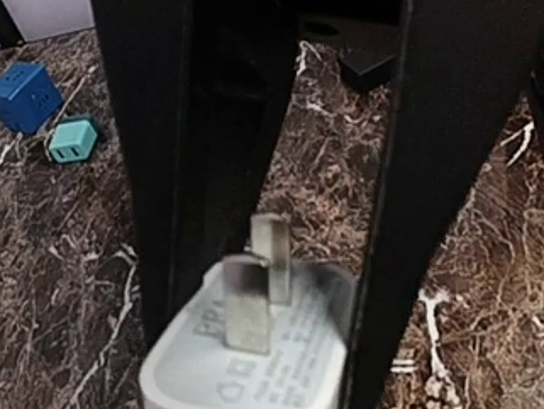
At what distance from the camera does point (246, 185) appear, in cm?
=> 11.6
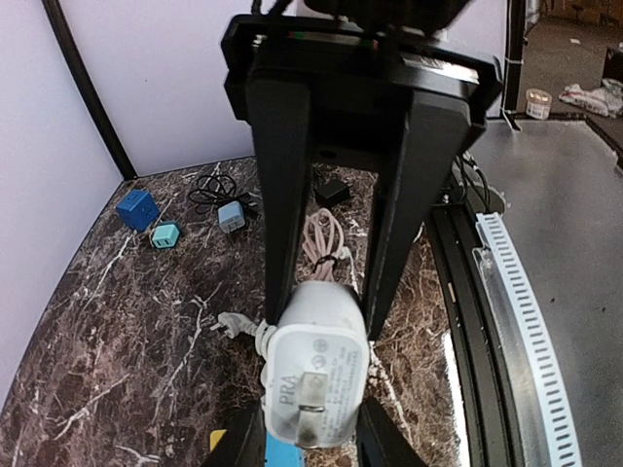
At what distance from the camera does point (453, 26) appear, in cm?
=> 55.8
